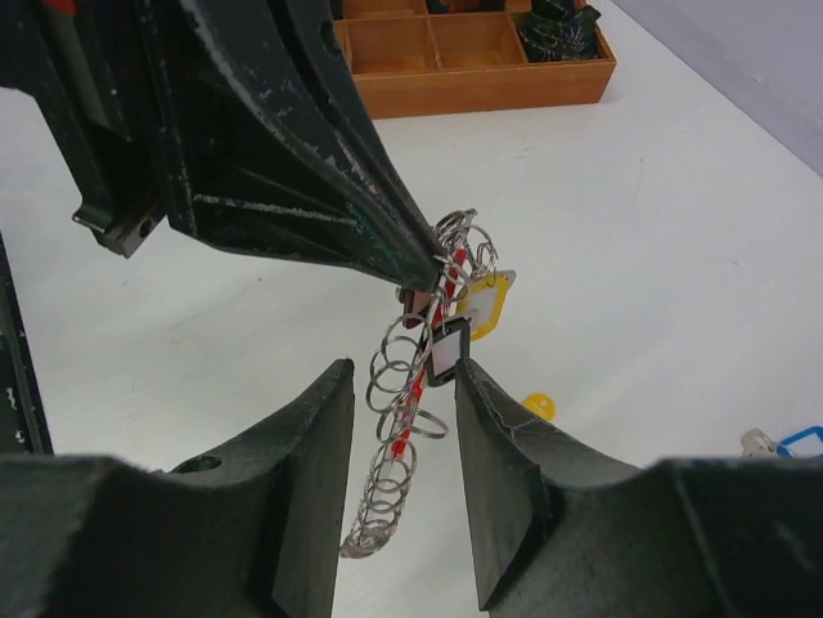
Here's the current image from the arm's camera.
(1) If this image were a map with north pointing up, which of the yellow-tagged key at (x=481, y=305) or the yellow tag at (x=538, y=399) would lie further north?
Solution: The yellow-tagged key
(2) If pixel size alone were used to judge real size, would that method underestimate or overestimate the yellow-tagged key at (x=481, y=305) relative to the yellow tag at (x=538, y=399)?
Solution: Overestimate
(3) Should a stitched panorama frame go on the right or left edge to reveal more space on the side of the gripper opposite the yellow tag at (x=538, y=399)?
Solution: Left
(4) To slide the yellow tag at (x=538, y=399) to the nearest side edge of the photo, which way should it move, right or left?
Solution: Right
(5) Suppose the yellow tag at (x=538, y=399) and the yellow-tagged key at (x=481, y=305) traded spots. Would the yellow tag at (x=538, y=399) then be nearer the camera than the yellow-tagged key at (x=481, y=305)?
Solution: Yes
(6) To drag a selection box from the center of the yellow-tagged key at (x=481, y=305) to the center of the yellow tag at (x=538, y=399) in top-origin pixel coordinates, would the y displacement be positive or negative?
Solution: Positive
